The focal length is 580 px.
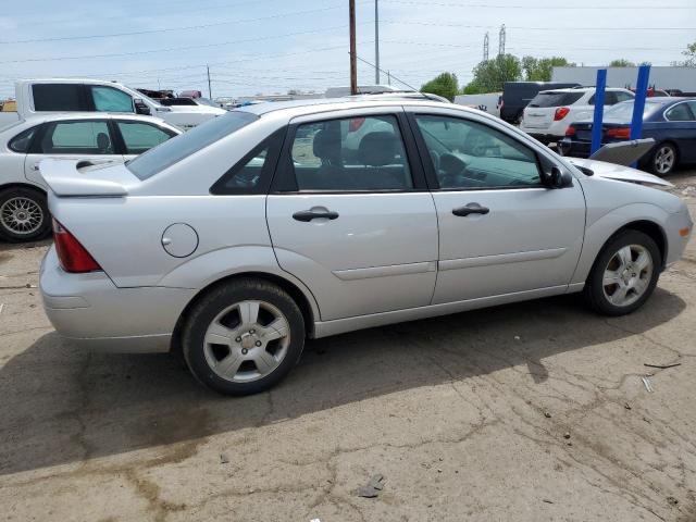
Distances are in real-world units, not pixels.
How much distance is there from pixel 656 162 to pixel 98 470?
419 inches

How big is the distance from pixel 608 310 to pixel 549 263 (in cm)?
79

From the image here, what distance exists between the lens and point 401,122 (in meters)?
3.55

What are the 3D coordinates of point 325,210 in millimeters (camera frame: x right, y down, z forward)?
(-124, -281, 3217)

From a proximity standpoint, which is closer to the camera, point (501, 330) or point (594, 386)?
point (594, 386)

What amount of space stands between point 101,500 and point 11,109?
67.3 feet

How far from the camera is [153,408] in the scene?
10.6ft

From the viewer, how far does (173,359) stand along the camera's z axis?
3.82m

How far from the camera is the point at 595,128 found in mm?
9539

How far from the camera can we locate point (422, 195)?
137 inches

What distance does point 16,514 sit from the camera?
7.96 feet

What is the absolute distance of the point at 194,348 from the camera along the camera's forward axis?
3.10 meters

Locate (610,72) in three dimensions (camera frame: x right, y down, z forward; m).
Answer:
(17.44, -12.53, 38.47)

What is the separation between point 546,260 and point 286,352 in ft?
6.14

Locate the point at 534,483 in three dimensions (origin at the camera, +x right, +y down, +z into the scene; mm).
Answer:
(840, 1001, 2607)

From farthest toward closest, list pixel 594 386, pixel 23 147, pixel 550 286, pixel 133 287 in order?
pixel 23 147, pixel 550 286, pixel 594 386, pixel 133 287

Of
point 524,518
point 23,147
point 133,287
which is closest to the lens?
point 524,518

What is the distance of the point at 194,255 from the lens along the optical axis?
2.98m

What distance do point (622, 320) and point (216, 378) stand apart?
3040mm

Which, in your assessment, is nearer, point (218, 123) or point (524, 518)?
point (524, 518)

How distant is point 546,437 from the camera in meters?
2.94

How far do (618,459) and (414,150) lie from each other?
78.9 inches

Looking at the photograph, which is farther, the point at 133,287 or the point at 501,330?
the point at 501,330
